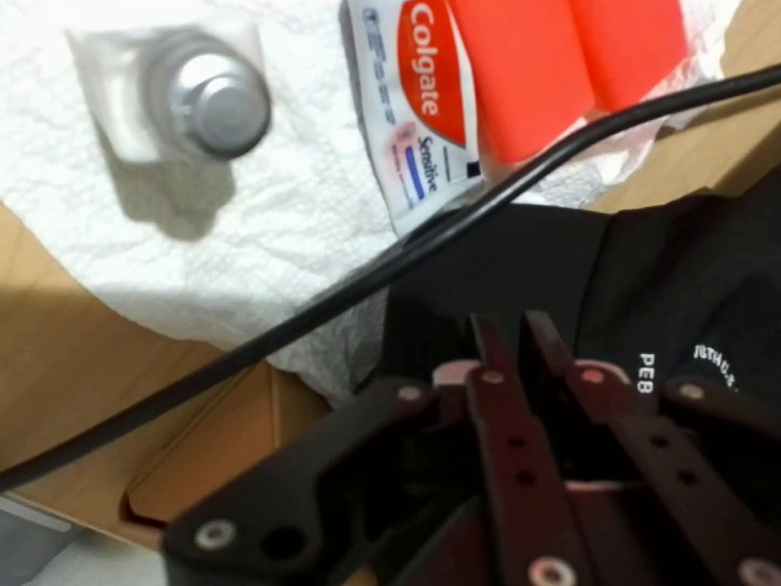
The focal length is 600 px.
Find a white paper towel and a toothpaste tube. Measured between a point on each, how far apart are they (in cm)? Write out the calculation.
White paper towel: at (205, 251), depth ≈ 17.8 cm
Toothpaste tube: at (412, 66), depth ≈ 17.3 cm
Offset across the image ≈ 8.1 cm
Depth offset = 17.8 - 17.3 = 0.5 cm
Total distance = sqrt(offset across the image^2 + depth offset^2) = sqrt(8.1^2 + 0.5^2) = 8.1 cm
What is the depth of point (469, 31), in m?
0.18
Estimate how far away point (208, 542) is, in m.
0.08
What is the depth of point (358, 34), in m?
0.17
